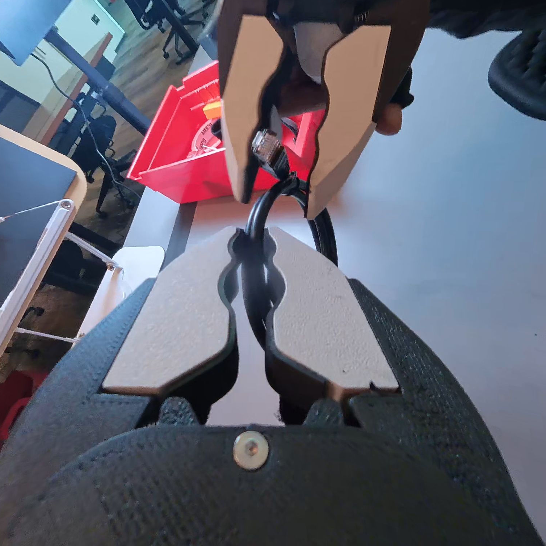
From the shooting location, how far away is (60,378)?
0.064 meters

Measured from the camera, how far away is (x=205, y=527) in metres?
0.044

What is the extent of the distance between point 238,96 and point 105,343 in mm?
135

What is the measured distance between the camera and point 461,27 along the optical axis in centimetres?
20.9

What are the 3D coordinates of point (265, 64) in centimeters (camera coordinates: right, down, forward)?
(-0.4, -10.6, 13.9)

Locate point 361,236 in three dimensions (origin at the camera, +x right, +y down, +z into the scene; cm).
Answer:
(9.4, -4.2, 32.0)

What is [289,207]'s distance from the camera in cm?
38.9

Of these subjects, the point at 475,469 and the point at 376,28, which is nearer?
the point at 475,469

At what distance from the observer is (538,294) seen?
0.763 feet

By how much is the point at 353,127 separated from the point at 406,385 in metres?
0.118

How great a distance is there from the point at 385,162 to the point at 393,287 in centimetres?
15.3

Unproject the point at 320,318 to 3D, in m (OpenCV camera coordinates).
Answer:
(0.013, 0.012, 0.083)

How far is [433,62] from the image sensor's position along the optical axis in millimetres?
357

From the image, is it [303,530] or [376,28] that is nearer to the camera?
[303,530]

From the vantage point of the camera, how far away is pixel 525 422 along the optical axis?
21.3 cm

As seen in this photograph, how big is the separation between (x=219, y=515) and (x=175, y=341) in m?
0.037

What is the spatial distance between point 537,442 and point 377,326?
20.8 cm

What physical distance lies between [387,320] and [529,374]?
0.205m

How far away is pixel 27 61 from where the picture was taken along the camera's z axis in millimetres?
3598

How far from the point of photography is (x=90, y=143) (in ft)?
6.165
